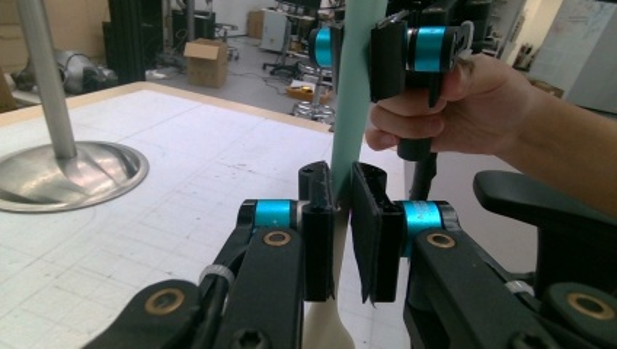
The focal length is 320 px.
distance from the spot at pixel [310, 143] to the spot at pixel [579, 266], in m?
The distance is about 0.366 m.

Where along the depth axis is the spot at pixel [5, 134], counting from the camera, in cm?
About 37.8 cm from the camera.

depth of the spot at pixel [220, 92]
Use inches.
106.1 in from the camera.

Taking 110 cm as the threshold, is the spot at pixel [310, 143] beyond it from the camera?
no

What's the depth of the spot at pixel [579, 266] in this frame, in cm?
Approximately 33.6 cm.

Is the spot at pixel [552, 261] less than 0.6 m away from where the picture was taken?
yes

